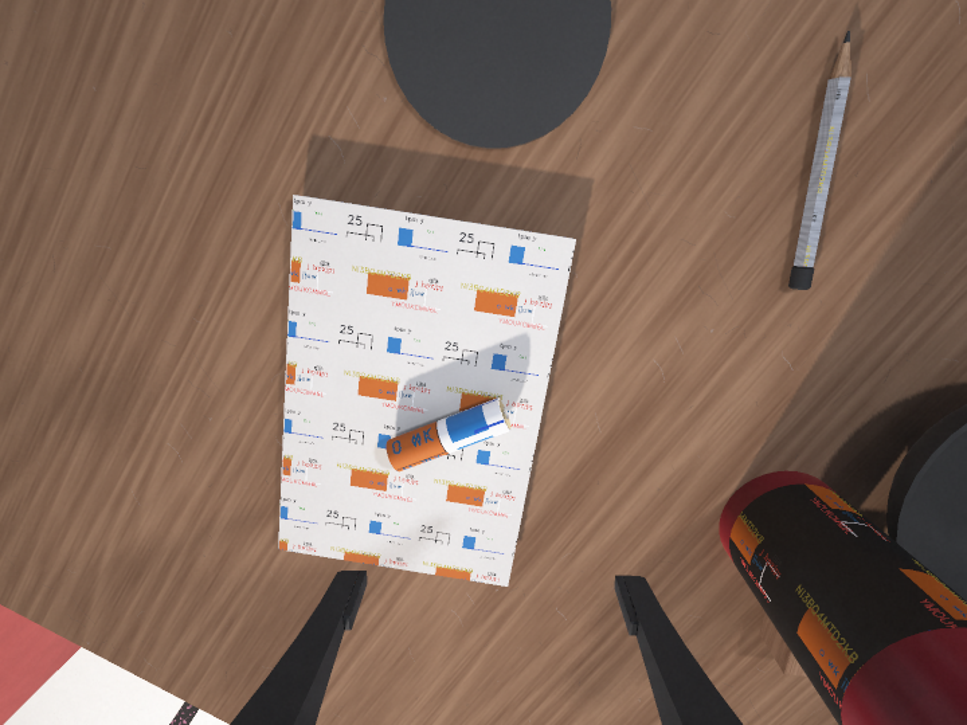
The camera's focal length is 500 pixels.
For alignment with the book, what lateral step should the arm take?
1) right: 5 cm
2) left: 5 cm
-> 2
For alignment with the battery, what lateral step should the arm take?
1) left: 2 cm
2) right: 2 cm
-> 1
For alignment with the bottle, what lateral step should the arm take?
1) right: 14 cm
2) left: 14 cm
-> 1
